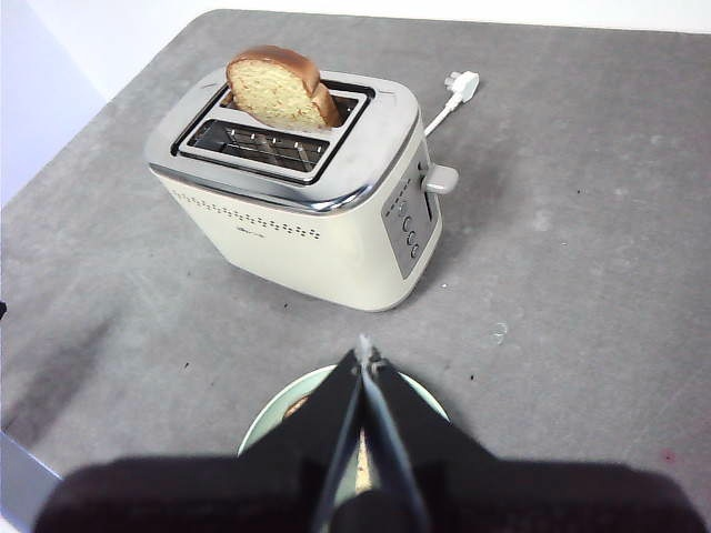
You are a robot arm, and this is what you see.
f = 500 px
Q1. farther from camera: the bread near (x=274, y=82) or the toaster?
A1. The bread

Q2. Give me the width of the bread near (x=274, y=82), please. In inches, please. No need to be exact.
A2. 3 inches

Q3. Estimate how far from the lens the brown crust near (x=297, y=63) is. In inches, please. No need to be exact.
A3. 17 inches

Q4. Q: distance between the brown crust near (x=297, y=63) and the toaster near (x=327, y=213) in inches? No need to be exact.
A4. 6 inches

